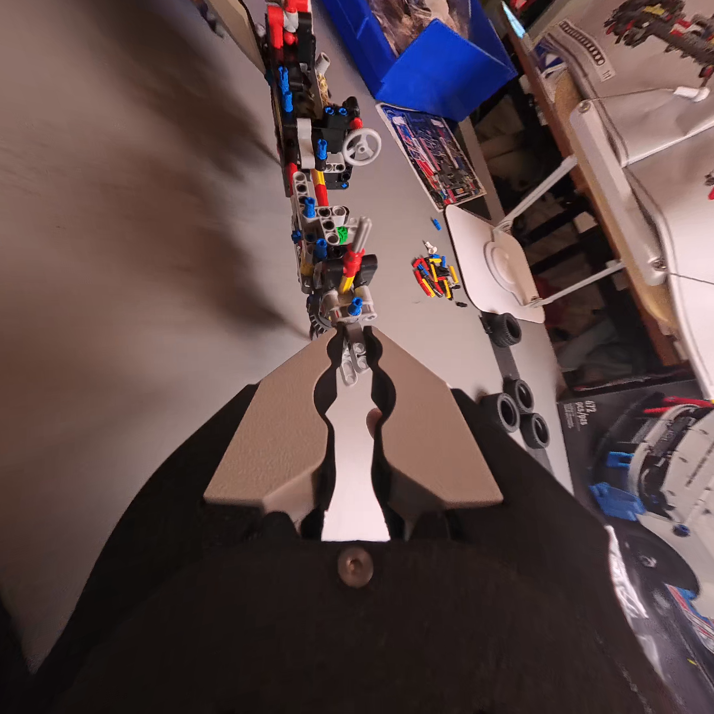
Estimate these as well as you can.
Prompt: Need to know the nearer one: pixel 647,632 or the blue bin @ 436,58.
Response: Pixel 647,632

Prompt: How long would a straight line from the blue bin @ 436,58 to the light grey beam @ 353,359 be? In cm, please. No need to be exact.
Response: Approximately 45 cm

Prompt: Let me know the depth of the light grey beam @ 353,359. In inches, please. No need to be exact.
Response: Approximately 6 in

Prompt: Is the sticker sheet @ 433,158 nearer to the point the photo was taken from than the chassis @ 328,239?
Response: No

